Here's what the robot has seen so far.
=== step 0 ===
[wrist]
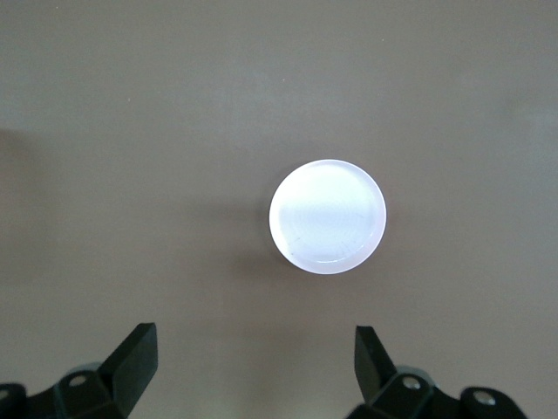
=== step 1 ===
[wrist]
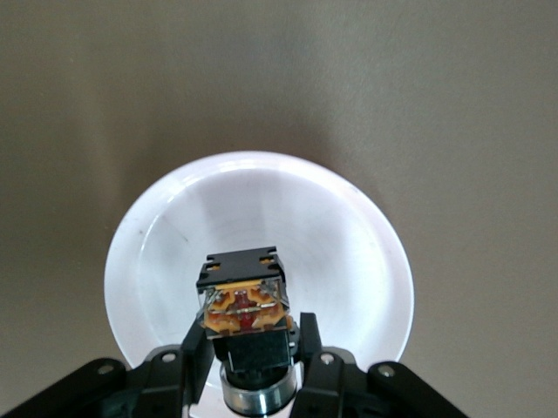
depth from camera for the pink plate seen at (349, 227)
19.5 cm

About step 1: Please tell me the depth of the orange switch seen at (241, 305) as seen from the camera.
12.8 cm

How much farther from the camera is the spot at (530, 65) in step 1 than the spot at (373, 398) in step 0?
6.3 cm

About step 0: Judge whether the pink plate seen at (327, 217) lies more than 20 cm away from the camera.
Yes

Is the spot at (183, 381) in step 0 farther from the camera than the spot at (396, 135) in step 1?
Yes

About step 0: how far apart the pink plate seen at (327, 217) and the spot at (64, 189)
43.0 cm

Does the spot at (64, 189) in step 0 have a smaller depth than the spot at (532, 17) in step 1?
No

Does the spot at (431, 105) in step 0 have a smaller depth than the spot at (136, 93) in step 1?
No

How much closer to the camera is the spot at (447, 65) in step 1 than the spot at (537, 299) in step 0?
40.0 cm

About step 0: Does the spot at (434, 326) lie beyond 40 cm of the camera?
Yes

